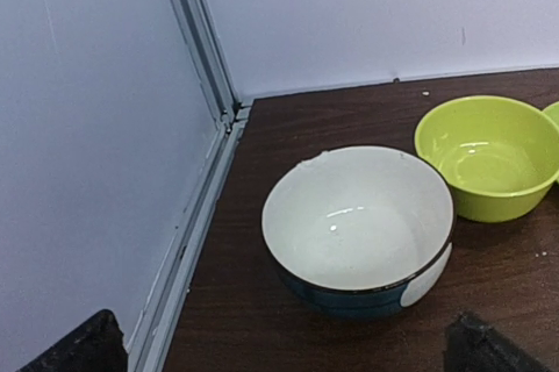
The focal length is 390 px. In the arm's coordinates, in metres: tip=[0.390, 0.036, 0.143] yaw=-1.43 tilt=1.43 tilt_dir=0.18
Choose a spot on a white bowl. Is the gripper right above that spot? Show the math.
White bowl: at (358, 222)
Where the gripper would land: below the image
Gap right in the image: about 0.028 m
Gap up in the image: about 0.133 m
Image right, in the arm's axes = (cos(yaw), sin(yaw)) = (cos(-1.43), sin(-1.43)) = (0.140, -0.990)
Image up, in the arm's axes = (-sin(yaw), cos(yaw)) = (0.990, 0.140)
Move = gap right * image right + gap up * image up = 0.028 * (0.140, -0.990) + 0.133 * (0.990, 0.140) = (0.136, -0.009) m
Target = tip + move = (0.390, 0.036) + (0.136, -0.009) = (0.526, 0.027) m
Distance to move = sqrt(0.136^2 + (-0.009)^2) = 0.136 m
Lined up (within 0.02 m)? 0.136 >= 0.02, so no
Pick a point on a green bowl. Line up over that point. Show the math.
Green bowl: at (492, 152)
Where the gripper would land: below the image
Gap right in the image: about 0.150 m
Gap up in the image: about 0.189 m
Image right, in the arm's axes = (cos(yaw), sin(yaw)) = (cos(-1.43), sin(-1.43)) = (0.140, -0.990)
Image up, in the arm's axes = (-sin(yaw), cos(yaw)) = (0.990, 0.140)
Move = gap right * image right + gap up * image up = 0.150 * (0.140, -0.990) + 0.189 * (0.990, 0.140) = (0.208, -0.122) m
Target = tip + move = (0.390, 0.036) + (0.208, -0.122) = (0.598, -0.086) m
Distance to move = sqrt(0.208^2 + (-0.122)^2) = 0.241 m
Lined up to begin with (within 0.02 m)? 0.241 >= 0.02, so no
